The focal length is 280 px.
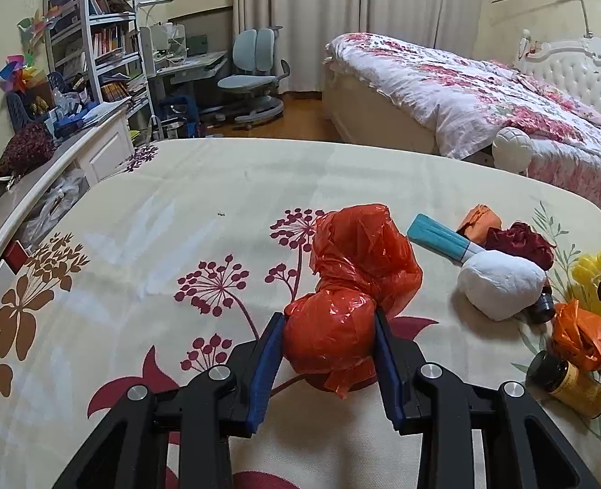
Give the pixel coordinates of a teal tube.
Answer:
(439, 236)

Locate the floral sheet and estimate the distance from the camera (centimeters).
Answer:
(148, 234), 23.9 centimeters

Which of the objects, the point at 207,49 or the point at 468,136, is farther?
the point at 207,49

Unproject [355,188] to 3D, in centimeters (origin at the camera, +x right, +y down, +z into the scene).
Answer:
(5.4, -5.5, 27.4)

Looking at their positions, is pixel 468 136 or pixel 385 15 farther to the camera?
pixel 385 15

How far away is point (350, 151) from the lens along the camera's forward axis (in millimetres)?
336

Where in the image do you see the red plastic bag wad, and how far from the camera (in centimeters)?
(351, 299), 10.5 centimeters

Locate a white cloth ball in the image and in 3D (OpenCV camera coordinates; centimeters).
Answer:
(501, 283), at (12.3, 2.4, 14.2)

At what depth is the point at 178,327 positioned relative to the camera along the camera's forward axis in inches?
6.68

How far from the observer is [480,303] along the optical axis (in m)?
0.15

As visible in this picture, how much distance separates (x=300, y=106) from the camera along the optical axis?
2427 mm

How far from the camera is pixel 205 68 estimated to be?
5.445 feet

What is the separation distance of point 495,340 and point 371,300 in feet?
0.38

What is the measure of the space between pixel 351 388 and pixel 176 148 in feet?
1.28

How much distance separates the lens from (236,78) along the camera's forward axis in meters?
2.03

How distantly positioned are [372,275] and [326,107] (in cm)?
227.4

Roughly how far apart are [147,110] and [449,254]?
1.99 meters

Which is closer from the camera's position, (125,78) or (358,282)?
(358,282)

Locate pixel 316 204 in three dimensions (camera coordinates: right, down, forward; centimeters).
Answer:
(1.5, -3.7, 25.8)

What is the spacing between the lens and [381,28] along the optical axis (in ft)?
6.86

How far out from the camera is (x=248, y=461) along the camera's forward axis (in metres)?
0.11
